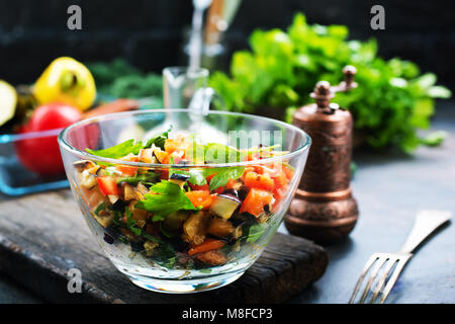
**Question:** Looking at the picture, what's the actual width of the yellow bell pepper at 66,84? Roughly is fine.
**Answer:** 61 millimeters

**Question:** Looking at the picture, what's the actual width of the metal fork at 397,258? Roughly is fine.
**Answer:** 21 millimeters

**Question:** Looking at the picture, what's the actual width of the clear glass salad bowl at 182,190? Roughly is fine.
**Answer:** 143 millimeters

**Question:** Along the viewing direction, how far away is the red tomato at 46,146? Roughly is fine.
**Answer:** 809 millimeters

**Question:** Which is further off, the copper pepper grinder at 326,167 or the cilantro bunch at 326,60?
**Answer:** the cilantro bunch

